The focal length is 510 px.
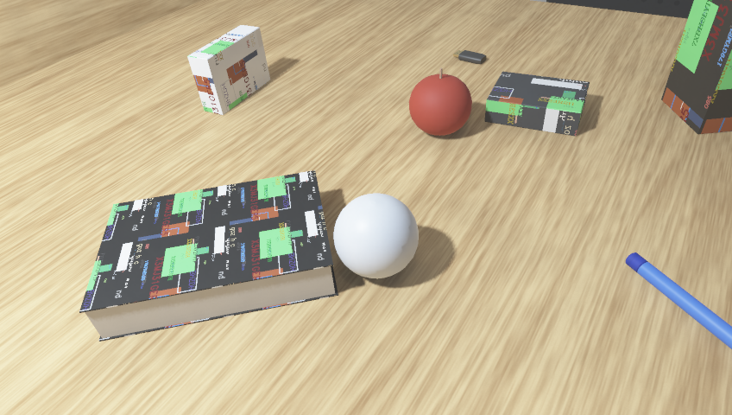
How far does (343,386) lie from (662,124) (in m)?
0.419

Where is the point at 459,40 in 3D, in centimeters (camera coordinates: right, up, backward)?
(13.2, 23.5, -71.4)

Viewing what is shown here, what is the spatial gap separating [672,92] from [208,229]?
0.481 meters

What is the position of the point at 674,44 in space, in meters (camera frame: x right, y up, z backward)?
(0.397, 0.209, -0.653)

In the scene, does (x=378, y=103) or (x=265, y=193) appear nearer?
(x=265, y=193)

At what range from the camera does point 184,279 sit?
1.154 feet

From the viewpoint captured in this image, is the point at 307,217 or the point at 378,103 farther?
the point at 378,103

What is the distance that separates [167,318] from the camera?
357 mm

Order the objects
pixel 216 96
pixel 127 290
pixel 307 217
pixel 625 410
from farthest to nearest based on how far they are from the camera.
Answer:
pixel 216 96
pixel 307 217
pixel 127 290
pixel 625 410

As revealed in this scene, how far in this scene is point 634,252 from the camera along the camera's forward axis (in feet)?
1.213

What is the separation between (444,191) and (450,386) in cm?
19.3

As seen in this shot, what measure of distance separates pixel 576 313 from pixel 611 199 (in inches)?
5.31

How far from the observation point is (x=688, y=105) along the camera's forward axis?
50.6 centimetres

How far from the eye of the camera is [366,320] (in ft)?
1.163

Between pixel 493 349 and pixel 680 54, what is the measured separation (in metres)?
0.385

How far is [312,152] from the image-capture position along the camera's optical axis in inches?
20.54

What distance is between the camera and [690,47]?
1.621 feet

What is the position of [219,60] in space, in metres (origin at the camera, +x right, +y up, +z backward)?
(-0.164, 0.165, -0.569)

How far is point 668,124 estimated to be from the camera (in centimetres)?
51.4

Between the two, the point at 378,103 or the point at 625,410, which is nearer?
the point at 625,410

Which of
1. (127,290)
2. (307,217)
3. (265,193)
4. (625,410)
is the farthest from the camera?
(265,193)

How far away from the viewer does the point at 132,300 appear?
1.117 feet

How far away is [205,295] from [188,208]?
0.302 feet
